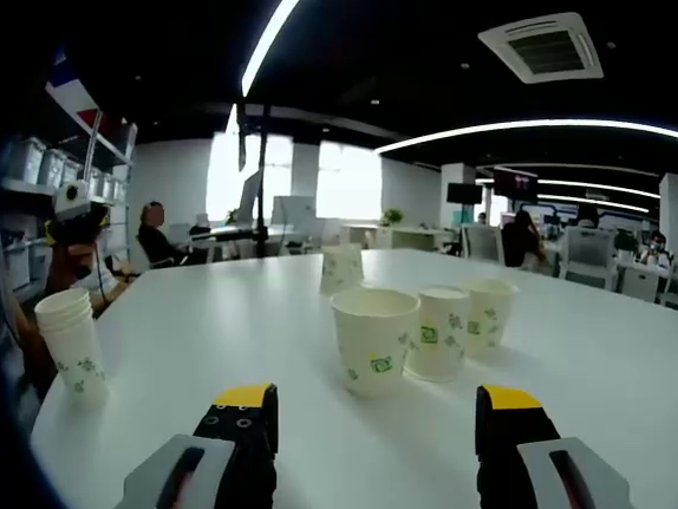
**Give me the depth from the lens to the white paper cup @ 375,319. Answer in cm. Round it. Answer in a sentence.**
From where the picture was taken, the white paper cup @ 375,319 is about 17 cm away.

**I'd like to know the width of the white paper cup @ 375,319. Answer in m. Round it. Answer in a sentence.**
The real-world width of the white paper cup @ 375,319 is close to 0.05 m.

